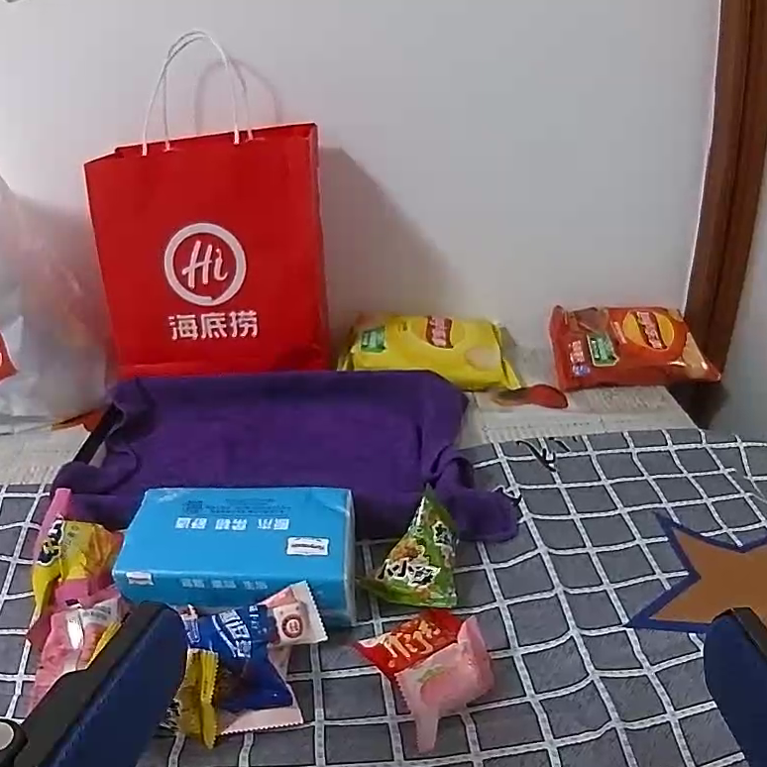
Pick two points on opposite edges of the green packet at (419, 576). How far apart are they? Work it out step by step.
Physical size: about 6.2 cm
Edges: (401, 604), (453, 528)
Size in pixels = sqrt((453 - 401)^2 + (604 - 528)^2) = 92 px
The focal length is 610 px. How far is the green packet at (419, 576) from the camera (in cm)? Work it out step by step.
Depth = focal length * physical size / size in pixels = 610 * 6.2 / 92 = 41.1 cm
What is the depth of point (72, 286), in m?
0.562
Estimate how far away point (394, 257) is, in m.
0.677
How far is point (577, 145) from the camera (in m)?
0.627
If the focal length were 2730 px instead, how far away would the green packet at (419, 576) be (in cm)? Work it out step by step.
Depth = focal length * physical size / size in pixels = 2730 * 6.2 / 92 = 184.0 cm
